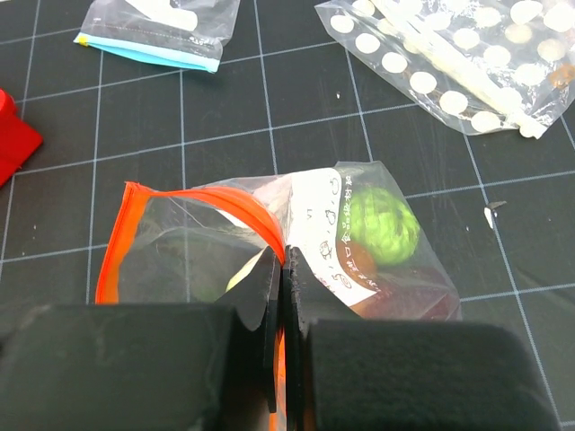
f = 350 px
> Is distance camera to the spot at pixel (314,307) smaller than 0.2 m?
Yes
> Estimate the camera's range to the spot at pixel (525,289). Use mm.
323
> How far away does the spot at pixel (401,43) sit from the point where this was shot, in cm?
42
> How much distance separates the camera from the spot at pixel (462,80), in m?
0.39
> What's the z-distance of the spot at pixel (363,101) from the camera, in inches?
16
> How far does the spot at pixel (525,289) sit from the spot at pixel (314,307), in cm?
32
